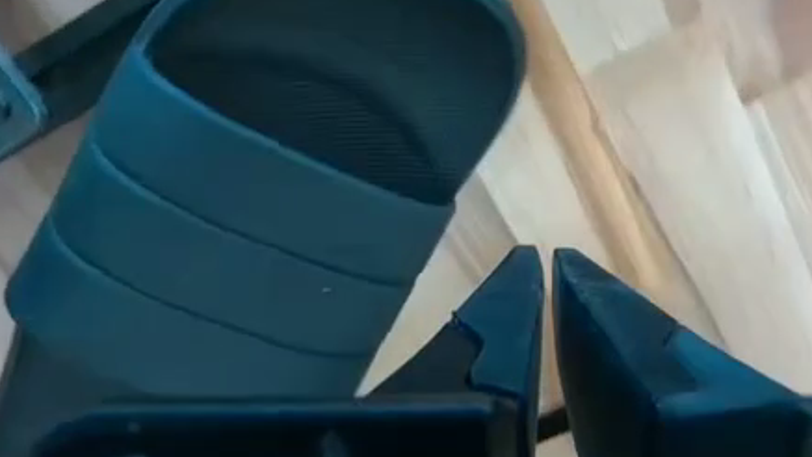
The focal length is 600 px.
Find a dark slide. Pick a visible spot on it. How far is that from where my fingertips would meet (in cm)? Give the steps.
Where the fingertips would meet: pixel (547, 272), depth ≈ 11.0 cm
Dark slide: pixel (311, 95), depth ≈ 15.6 cm
Ahead = object depth - fingertip depth = 15.6 - 11.0 = 4.6 cm
Right of the fingertips ≈ -5.7 cm
Down from the fingertips ≈ -3.8 cm
Distance = sqrt(ahead^2 + right^2 + down^2) = sqrt(4.6^2 + (-5.7)^2 + (-3.8)^2) = 8.3 cm
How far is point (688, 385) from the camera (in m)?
0.059
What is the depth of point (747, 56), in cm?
19.5
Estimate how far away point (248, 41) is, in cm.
14.9
